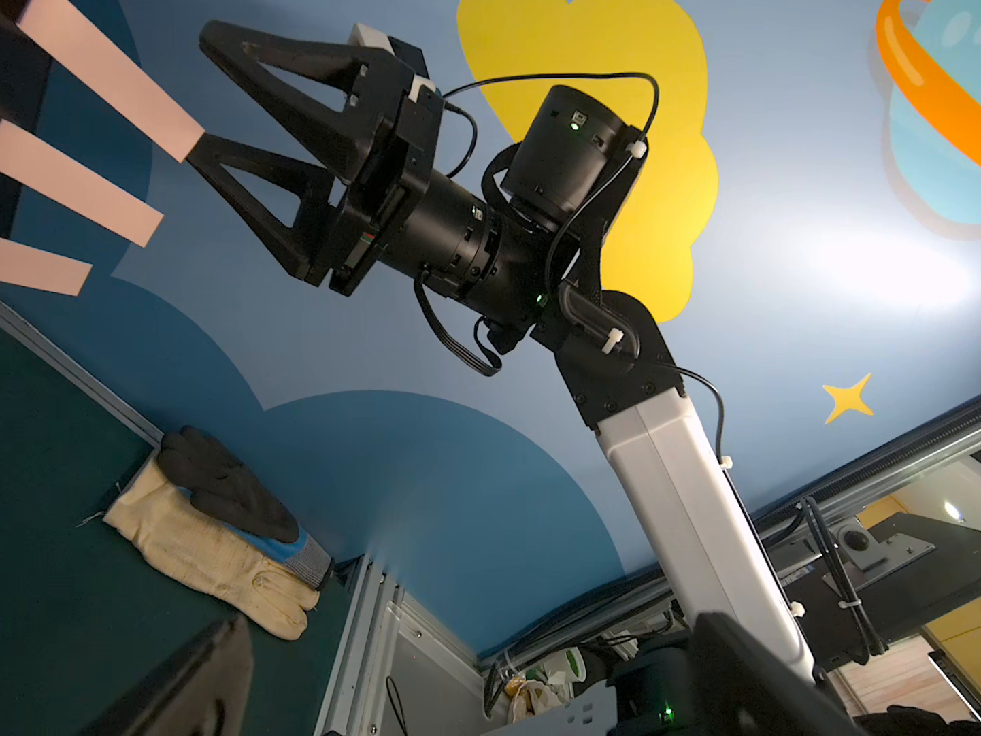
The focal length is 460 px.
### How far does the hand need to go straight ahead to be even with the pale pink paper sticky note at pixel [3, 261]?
141 millimetres

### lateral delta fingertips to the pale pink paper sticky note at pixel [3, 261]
212 millimetres to the left

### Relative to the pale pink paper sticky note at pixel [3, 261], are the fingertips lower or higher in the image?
lower

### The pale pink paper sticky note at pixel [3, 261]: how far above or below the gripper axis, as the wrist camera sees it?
34 millimetres up

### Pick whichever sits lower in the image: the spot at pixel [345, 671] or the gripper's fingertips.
the spot at pixel [345, 671]

